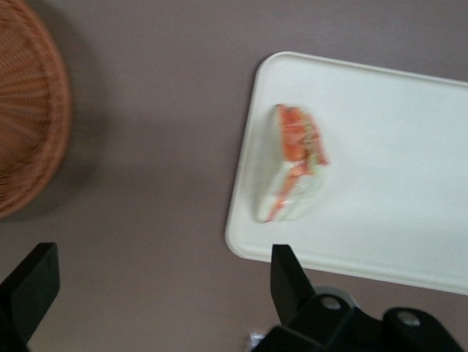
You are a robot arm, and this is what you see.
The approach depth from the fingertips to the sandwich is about 19.2 cm.
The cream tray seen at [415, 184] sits 41.3 cm from the gripper's fingertips.
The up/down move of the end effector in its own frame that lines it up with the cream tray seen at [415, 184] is 6.1 cm down.
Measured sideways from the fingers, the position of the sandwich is 11.3 cm right.
